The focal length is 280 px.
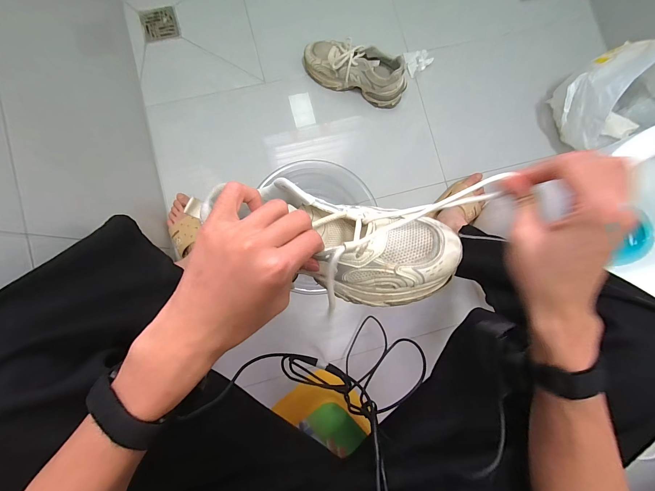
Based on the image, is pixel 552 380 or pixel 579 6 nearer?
pixel 552 380

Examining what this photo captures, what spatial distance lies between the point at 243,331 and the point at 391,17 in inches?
41.57

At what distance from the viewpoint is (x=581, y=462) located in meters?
0.245

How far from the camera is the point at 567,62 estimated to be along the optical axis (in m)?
0.852

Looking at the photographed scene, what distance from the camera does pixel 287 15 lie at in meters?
0.868

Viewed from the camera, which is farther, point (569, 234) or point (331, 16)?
point (331, 16)

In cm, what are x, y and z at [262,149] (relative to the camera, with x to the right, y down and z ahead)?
(-21.5, -31.9, 91.6)

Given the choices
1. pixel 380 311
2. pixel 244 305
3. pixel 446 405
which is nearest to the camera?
pixel 244 305

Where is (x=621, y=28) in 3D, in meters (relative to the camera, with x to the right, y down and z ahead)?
(0.993, -0.734, 0.933)

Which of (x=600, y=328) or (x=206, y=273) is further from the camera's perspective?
(x=600, y=328)

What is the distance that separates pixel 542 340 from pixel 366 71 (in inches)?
28.92

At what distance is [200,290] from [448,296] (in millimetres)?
772

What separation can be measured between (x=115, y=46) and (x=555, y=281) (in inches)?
42.83

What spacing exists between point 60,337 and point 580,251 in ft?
1.411

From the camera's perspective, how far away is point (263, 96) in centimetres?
83.2

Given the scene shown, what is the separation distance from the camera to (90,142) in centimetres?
61.3

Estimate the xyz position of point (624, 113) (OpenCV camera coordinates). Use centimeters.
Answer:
(91.0, -40.5, 84.7)

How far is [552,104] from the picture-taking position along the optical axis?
2.775ft

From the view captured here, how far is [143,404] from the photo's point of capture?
0.609 feet

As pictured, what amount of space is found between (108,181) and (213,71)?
0.426 metres

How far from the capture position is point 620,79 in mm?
650

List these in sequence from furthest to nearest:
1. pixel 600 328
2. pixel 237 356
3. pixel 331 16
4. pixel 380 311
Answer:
1. pixel 331 16
2. pixel 380 311
3. pixel 237 356
4. pixel 600 328

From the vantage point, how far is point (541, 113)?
87.9cm
